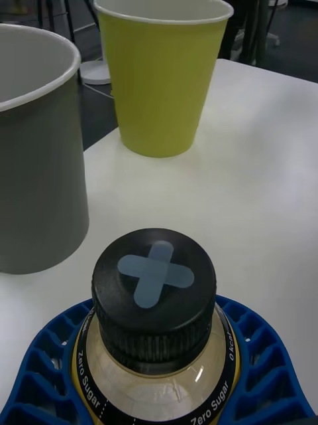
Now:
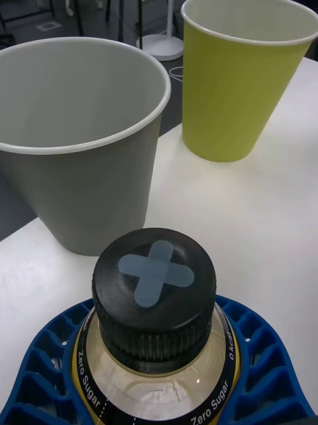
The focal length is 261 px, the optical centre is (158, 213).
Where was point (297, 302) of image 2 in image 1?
[259, 281]
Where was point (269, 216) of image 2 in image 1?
[219, 201]
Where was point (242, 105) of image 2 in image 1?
[172, 93]
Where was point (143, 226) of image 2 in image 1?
[87, 231]
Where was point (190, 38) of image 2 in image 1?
[107, 29]
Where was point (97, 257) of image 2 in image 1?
[36, 273]
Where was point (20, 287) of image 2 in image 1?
out of view
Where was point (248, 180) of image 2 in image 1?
[192, 171]
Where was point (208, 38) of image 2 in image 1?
[123, 24]
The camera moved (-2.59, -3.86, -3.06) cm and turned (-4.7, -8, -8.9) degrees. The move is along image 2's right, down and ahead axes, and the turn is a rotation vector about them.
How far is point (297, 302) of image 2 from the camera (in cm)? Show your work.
Same point in image 1: (259, 281)
Lens distortion: small
Corrected for the turn = (259, 281) rotated by (4.7, 8, 8.9) degrees = (290, 280)
Parallax in y = 280 - 302 = -22 px
Pixels from centre = 280 - 213 = 67 px
Depth = (focal length * move down - pixels from centre * move ahead) / parallax = (261 * (-3.86) - 67 * (-3.06)) / (-22) = (-1007.46 - (-205.02)) / (-22) = -802.44 / (-22) = 36.5 cm
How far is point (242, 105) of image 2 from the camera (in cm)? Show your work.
Same point in image 1: (172, 93)
Lens distortion: small
Corrected for the turn = (172, 93) rotated by (4.7, 8, 8.9) degrees = (232, 70)
Parallax in y = 70 - 105 = -35 px
Pixels from centre = 70 - 213 = -143 px
Depth = (focal length * move down - pixels from centre * move ahead) / parallax = (261 * (-3.86) - (-143) * (-3.06)) / (-35) = (-1007.46 - 437.58) / (-35) = -1445.04 / (-35) = 41.3 cm
